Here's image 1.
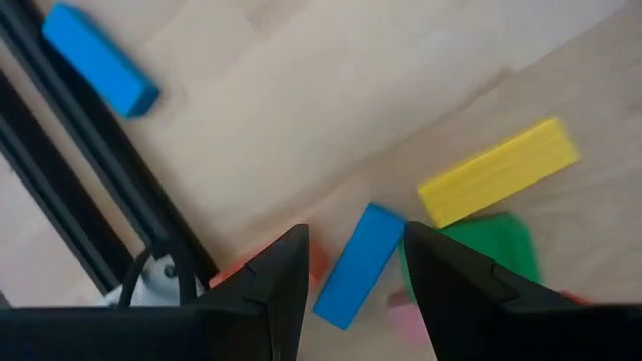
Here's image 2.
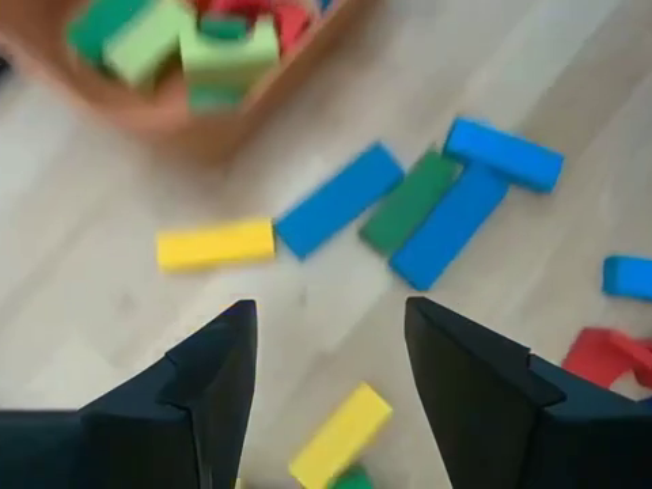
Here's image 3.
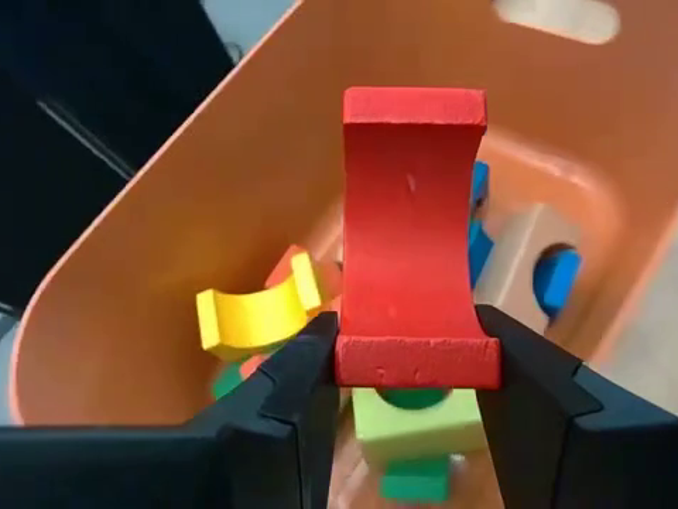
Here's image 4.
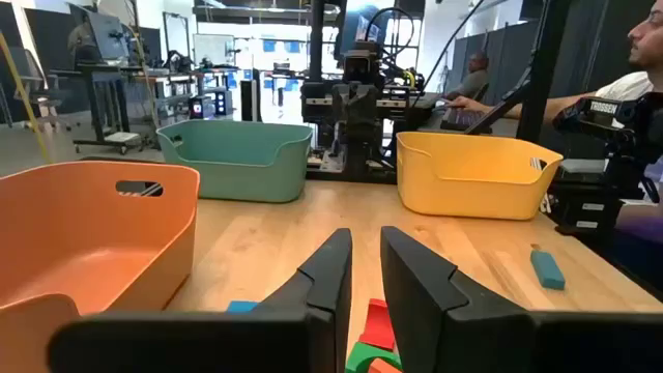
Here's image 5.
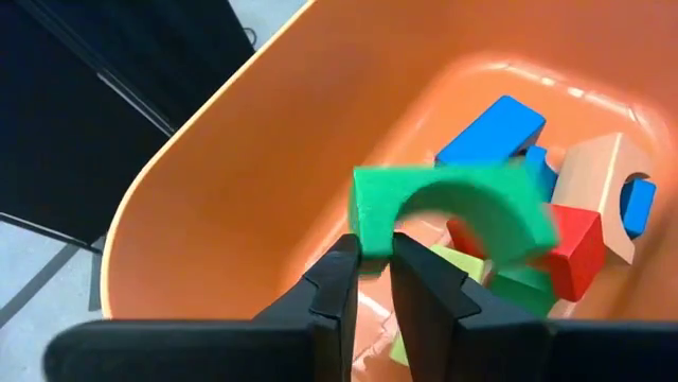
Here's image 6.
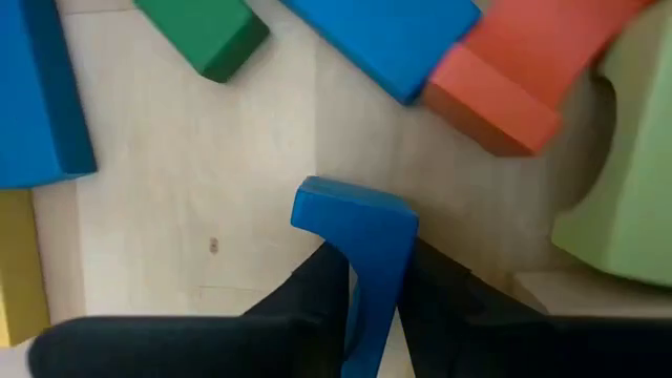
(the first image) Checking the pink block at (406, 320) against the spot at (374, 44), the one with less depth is the spot at (374, 44).
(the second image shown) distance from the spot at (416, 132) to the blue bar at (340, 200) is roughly 78 millimetres
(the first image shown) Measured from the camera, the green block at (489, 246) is 164 millimetres away.
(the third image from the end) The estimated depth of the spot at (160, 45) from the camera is 4322 millimetres.
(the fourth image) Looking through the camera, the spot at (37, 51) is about 4004 millimetres away.
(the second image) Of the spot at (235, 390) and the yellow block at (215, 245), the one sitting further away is the yellow block at (215, 245).
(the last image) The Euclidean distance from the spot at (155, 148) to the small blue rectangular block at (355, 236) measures 84 millimetres.
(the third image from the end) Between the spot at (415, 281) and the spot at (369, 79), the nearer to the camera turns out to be the spot at (415, 281).
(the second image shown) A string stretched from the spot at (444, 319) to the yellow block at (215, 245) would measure 212 millimetres.
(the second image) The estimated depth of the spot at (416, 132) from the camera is 317 millimetres.
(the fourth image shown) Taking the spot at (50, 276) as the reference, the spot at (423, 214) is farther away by 234 millimetres.
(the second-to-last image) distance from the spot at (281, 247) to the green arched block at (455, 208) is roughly 122 millimetres
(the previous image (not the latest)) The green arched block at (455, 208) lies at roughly 132 millimetres from the camera.
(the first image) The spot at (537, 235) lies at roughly 175 millimetres from the camera.
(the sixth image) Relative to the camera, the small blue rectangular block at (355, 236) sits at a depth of 83 millimetres.
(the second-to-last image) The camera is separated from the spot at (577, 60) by 221 millimetres.
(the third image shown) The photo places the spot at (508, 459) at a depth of 78 millimetres.
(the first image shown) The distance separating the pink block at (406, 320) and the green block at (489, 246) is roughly 71 millimetres.
